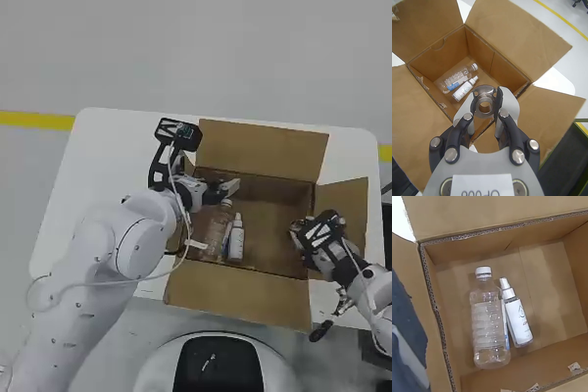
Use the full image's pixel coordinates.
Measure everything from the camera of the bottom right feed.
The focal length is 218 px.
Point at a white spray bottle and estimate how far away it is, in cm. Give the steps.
Location: (517, 314)
Edges: (502, 277), (525, 346)
Span in pixels = √((525 - 502)² + (346 - 277)²) = 73 px
True span ≈ 14.0 cm
Depth = focal length · true span / span in pixels = 218 · 14.0 / 73 = 41.8 cm
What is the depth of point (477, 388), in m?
0.335
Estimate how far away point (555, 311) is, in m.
0.479
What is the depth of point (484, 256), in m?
0.454
